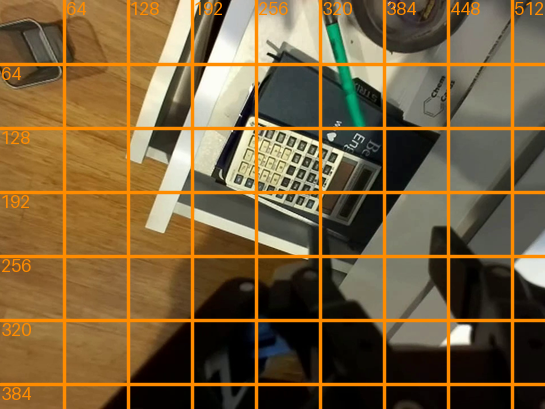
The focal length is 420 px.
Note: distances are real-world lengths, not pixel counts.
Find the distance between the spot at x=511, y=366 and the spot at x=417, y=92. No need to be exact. 33 centimeters
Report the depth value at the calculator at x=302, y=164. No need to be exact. 39 centimeters
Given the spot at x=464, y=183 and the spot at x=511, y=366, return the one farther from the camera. the spot at x=464, y=183
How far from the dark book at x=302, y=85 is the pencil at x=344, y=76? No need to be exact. 4 centimeters
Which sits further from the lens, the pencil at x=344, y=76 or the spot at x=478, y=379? the pencil at x=344, y=76
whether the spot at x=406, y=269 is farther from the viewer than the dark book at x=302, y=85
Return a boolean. false
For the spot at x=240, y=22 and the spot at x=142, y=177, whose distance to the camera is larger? the spot at x=142, y=177
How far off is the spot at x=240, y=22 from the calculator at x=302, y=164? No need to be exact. 14 centimeters
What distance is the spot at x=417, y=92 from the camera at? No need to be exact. 37 centimeters
